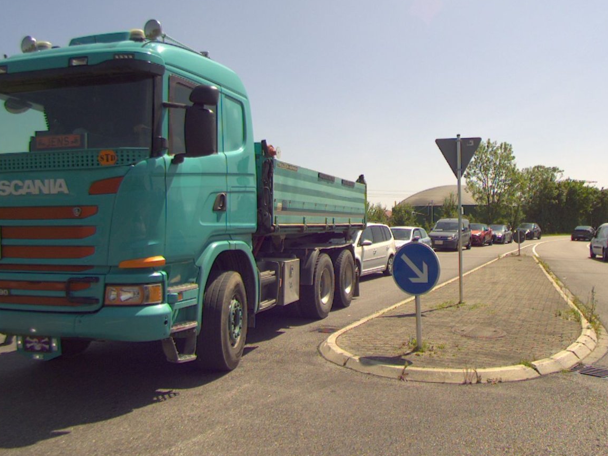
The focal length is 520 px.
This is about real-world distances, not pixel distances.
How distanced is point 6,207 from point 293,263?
3859 millimetres

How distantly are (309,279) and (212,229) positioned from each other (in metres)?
2.99

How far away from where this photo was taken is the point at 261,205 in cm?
674

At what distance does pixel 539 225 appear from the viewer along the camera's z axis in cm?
6629

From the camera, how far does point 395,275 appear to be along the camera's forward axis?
6.21 metres

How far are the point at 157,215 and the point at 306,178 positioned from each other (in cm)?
349

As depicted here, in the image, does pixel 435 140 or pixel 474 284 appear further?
pixel 474 284

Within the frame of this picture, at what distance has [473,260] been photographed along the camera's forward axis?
66.3 feet

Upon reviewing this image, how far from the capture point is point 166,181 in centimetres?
483

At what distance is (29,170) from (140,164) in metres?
1.05

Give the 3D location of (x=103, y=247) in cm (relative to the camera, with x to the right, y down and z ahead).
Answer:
(-173, 16, 463)

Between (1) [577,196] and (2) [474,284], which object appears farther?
(1) [577,196]

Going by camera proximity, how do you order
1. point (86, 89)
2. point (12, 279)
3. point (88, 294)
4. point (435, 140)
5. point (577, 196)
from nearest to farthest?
point (88, 294) < point (12, 279) < point (86, 89) < point (435, 140) < point (577, 196)

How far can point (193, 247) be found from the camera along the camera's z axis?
525 cm

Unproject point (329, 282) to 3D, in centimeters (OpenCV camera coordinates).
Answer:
(46, 93, 927)

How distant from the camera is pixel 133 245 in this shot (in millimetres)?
4616

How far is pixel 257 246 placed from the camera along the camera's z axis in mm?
7259

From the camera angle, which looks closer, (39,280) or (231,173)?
(39,280)

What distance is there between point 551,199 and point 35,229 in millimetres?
71289

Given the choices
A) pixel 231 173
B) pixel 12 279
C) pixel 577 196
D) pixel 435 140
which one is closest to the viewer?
pixel 12 279

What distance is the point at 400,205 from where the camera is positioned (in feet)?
173

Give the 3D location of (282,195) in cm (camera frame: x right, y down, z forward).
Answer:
(-28, -42, 712)

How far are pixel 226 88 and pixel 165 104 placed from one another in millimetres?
1203
